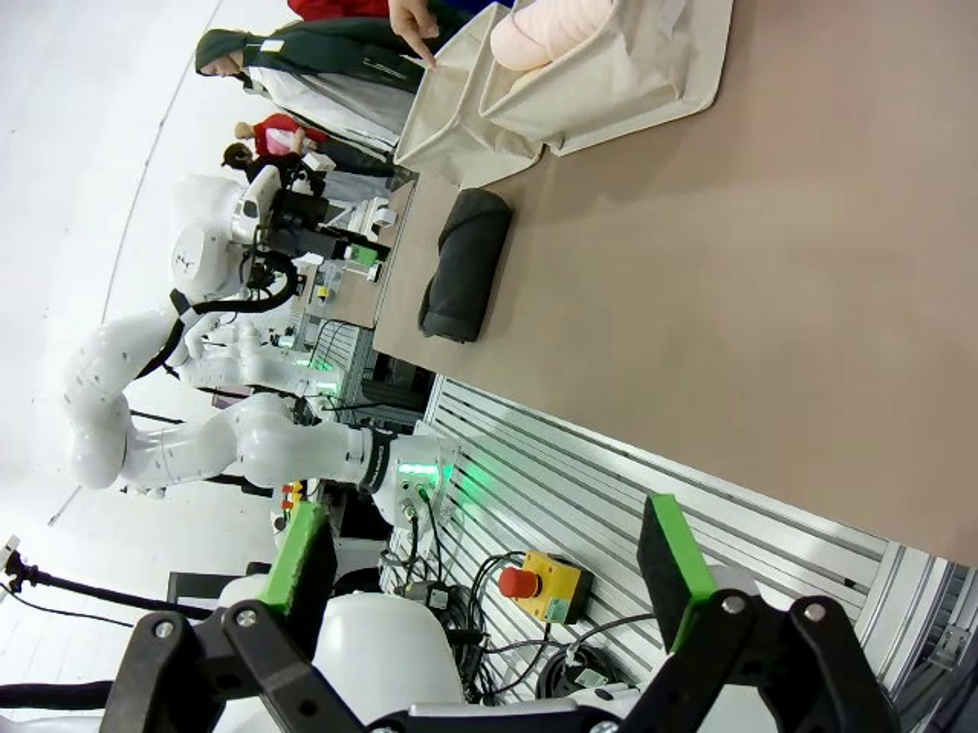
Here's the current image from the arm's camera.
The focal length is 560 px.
### Grasp planning: width of the grey towel at pixel x=466, y=268? I need it in centimeters. Just the number.
7.8

### how long the grey towel at pixel x=466, y=268 in real life
I need it in centimeters. Just the number.
20.9

### Depth estimate for the table at pixel x=734, y=306, please. I need it in centimeters. Just the number.
38.8

### How far is it from the grey towel at pixel x=466, y=268 over to the table at pixel x=734, y=306? I need it in centimeters. Just the number.
40.2

### I'd like to know which is nearer the camera: the baskets at pixel x=581, y=78 or the grey towel at pixel x=466, y=268.
baskets

